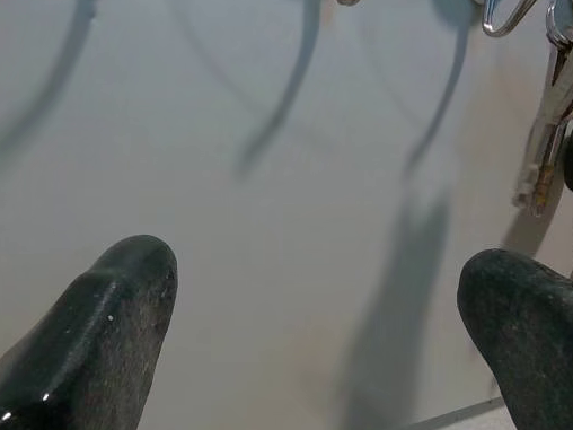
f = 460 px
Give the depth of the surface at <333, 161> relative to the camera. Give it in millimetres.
148 millimetres
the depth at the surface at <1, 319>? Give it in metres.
0.12 metres
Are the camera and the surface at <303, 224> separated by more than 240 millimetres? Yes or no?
no
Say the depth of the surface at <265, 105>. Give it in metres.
0.13 metres
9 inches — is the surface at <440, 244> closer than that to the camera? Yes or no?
yes
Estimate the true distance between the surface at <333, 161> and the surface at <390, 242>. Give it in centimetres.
4 centimetres
